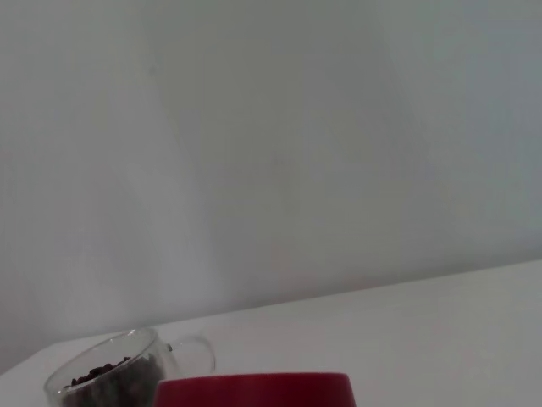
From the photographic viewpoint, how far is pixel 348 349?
44.4 centimetres

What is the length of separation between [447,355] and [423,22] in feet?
0.907

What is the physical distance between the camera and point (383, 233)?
53.2 centimetres

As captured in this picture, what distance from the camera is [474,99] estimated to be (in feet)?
1.504

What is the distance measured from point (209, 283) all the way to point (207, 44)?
0.280m

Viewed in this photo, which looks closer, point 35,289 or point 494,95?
point 494,95

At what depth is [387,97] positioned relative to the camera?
483mm

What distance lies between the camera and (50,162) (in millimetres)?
654

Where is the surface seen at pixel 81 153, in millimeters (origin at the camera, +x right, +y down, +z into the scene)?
(-239, -62, 632)

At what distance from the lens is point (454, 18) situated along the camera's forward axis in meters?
0.438

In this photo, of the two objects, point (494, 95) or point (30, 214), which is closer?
point (494, 95)

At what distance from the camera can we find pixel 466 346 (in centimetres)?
38.6

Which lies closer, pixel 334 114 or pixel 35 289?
pixel 334 114

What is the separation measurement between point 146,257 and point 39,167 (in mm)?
181

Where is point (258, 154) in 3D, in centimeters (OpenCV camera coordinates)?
(-1.9, -5.4, 54.9)

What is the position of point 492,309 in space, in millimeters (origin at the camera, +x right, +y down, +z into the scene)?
(176, 86, 423)

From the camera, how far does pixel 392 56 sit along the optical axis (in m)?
0.467

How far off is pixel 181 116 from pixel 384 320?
0.992 feet

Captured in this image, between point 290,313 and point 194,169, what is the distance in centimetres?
19.5

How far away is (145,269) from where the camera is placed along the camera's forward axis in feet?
2.156

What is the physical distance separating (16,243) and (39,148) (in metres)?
0.158
